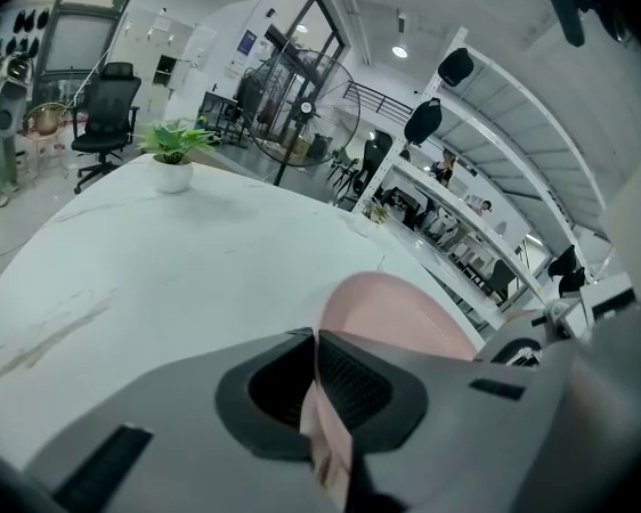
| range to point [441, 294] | 37 centimetres |
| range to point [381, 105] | 347 centimetres |
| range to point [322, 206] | 41 centimetres |
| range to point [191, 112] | 160 centimetres |
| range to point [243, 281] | 15 centimetres |
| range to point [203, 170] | 27 centimetres |
